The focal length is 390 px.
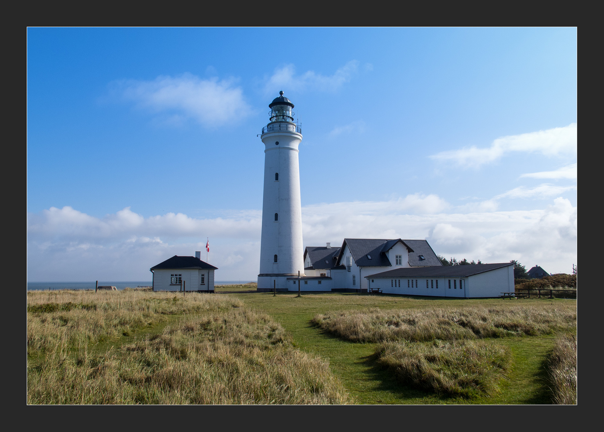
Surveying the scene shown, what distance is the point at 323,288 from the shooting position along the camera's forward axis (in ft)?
153

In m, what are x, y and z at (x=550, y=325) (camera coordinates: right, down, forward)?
(9.27, 4.07, 14.62)

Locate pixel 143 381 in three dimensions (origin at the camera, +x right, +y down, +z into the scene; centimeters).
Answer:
(-317, 331, 784)

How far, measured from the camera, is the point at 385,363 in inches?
372

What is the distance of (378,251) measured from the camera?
4791cm

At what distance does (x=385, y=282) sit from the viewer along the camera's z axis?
42000 mm

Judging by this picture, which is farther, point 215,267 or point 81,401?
point 215,267

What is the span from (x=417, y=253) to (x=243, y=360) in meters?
43.0

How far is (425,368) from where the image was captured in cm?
838

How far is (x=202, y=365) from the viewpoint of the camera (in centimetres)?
878

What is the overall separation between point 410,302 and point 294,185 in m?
21.0

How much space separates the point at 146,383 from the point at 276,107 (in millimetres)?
41025

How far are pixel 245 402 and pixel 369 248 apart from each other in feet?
139

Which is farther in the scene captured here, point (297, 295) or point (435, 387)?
point (297, 295)

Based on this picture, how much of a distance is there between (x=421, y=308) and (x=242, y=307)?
33.5ft

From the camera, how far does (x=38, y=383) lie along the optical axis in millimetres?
7637

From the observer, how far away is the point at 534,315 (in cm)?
1655

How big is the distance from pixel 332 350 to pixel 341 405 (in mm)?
5914

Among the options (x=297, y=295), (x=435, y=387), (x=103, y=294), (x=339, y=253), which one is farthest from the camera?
(x=339, y=253)

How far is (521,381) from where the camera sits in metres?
8.34

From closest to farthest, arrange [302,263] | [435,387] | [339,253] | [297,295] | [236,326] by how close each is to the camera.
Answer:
[435,387]
[236,326]
[297,295]
[302,263]
[339,253]

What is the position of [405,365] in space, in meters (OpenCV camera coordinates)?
(2.30, 3.34, 8.76)

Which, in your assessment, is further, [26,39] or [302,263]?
[302,263]
